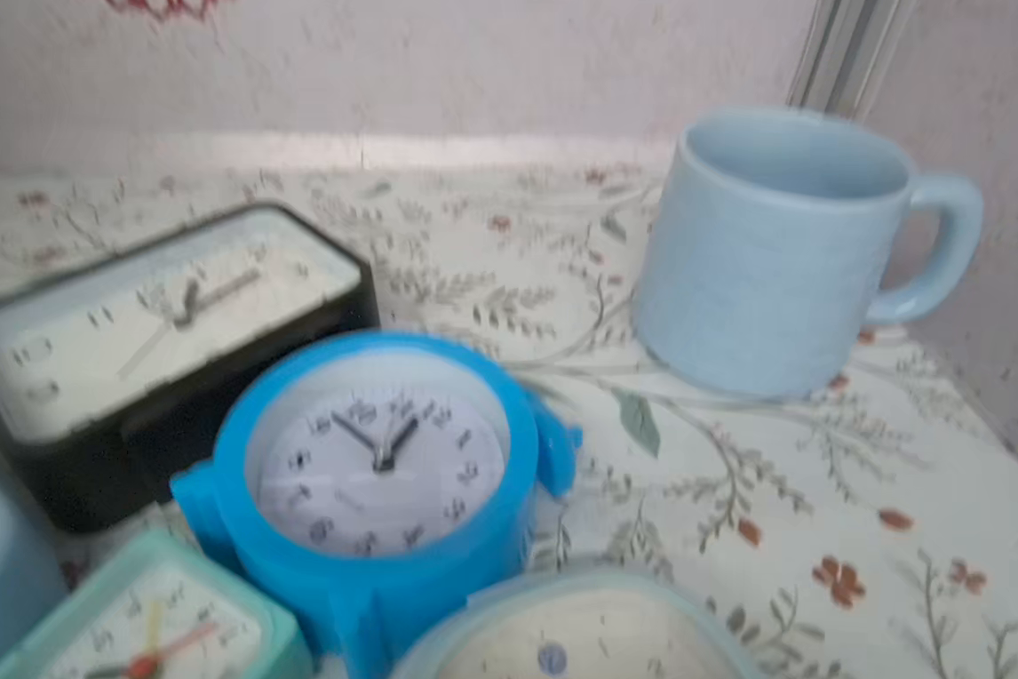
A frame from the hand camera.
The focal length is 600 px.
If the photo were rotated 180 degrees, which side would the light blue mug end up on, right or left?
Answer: Left.
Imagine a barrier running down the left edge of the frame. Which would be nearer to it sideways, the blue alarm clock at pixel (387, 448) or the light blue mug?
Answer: The blue alarm clock.
